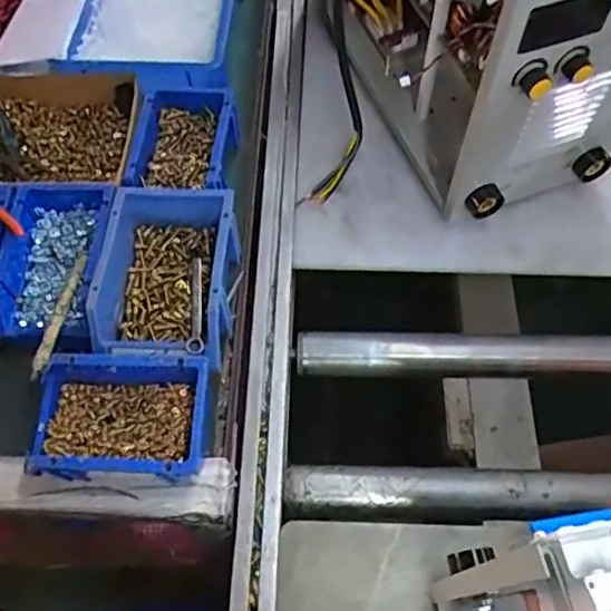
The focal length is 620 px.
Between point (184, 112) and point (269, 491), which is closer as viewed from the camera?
point (269, 491)

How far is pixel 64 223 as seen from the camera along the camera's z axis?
2.175 feet

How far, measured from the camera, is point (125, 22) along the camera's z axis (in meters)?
0.775

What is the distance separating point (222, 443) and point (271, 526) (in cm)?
9.0

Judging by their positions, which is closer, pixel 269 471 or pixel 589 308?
pixel 269 471

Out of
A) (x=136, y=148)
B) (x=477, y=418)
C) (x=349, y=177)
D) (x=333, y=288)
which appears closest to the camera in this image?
(x=136, y=148)

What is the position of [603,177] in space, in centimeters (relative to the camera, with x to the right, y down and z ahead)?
(35.1, -15.0, 73.3)

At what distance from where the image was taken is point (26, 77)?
73.9 cm

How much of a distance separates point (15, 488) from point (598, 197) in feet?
2.264

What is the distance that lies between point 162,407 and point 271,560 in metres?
0.170

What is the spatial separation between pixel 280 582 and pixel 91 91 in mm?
579

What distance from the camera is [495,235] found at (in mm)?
698

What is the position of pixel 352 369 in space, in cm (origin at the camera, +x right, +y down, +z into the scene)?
(5.2, 7.0, 68.0)

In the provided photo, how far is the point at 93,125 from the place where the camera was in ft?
2.450

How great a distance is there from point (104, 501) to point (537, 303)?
121.4 centimetres

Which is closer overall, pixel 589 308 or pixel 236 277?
pixel 236 277

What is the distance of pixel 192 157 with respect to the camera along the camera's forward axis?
696mm

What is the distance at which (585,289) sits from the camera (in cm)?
148.1

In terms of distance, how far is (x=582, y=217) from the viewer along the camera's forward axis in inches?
28.28

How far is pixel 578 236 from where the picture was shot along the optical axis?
2.341 feet

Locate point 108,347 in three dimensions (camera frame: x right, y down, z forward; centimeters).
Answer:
(-18.5, 3.9, 58.5)

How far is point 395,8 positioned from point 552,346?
456mm

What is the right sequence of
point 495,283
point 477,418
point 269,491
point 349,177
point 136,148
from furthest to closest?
point 495,283 → point 477,418 → point 349,177 → point 136,148 → point 269,491
